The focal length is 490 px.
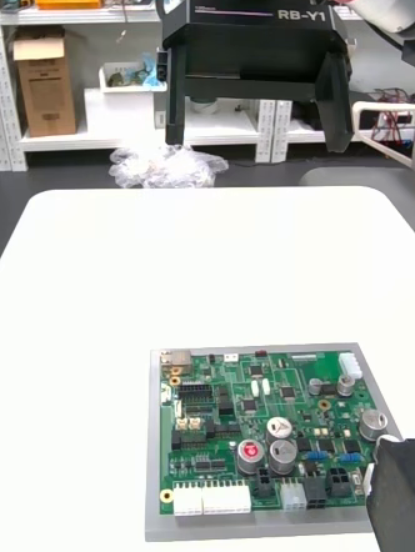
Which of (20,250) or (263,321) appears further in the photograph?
(20,250)

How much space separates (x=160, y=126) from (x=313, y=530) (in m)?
2.499

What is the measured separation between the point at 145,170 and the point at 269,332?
69.86 inches

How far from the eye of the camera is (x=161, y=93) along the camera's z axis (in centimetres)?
255.0

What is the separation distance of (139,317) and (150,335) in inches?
1.55

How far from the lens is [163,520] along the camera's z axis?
33.6 cm

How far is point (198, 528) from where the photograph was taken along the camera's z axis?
0.330 metres

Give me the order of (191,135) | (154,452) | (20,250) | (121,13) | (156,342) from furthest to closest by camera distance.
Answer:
(191,135)
(121,13)
(20,250)
(156,342)
(154,452)

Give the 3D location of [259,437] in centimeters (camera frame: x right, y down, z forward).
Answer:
(4.0, 12.4, 39.0)

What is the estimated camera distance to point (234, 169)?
2746mm

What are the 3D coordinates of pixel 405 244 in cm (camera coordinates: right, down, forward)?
(35.2, -5.8, 88.1)

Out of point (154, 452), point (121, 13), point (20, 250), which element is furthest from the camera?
point (121, 13)

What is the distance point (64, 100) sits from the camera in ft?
8.033

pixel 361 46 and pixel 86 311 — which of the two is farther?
pixel 361 46

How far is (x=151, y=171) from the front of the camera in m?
2.312

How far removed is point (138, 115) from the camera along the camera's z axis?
2.533 meters

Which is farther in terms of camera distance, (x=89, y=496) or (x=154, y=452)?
(x=89, y=496)

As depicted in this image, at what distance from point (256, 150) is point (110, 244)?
2.092 meters

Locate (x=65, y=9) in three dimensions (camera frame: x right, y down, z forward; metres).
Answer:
(-0.674, -1.272, 2.209)

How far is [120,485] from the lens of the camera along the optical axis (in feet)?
1.665

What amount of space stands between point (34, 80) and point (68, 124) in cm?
27.5

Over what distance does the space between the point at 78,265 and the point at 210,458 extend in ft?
1.655

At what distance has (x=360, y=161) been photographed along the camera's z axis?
2.693m
